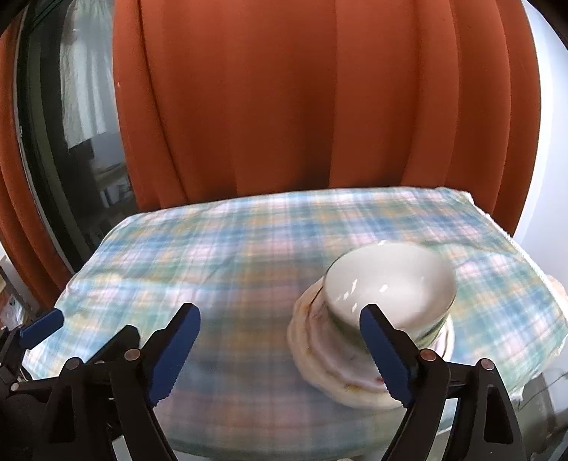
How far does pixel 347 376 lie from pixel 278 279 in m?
0.218

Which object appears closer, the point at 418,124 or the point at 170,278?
the point at 170,278

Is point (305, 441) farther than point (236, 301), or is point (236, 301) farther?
point (236, 301)

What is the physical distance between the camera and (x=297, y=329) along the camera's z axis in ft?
0.827

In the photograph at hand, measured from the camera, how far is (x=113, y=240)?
0.531 m

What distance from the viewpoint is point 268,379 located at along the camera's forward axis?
0.233 m

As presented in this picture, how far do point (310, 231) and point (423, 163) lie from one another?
42.4 cm

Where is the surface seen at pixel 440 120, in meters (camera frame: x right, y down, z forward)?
(0.438, -0.316, 0.491)

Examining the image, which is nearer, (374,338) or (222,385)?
(374,338)

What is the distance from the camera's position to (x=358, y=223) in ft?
1.684

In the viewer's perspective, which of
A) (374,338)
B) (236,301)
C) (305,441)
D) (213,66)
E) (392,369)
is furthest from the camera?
(213,66)

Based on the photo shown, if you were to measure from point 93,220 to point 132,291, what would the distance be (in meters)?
1.375

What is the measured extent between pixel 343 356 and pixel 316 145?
0.527 m

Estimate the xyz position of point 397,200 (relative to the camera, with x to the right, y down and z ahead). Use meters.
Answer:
(0.316, -0.088, 0.594)

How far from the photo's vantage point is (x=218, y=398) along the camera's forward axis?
211mm

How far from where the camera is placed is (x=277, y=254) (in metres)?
0.439

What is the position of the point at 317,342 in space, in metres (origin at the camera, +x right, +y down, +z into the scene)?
(0.036, 0.118, 0.224)

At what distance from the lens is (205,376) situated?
23.5 cm

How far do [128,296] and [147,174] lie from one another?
0.408 m

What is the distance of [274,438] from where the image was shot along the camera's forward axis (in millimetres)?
168

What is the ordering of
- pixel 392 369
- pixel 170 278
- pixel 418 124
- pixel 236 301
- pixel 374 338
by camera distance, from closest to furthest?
pixel 392 369, pixel 374 338, pixel 236 301, pixel 170 278, pixel 418 124

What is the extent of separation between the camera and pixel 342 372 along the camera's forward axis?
0.618 ft

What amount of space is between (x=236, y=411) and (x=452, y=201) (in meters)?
0.757
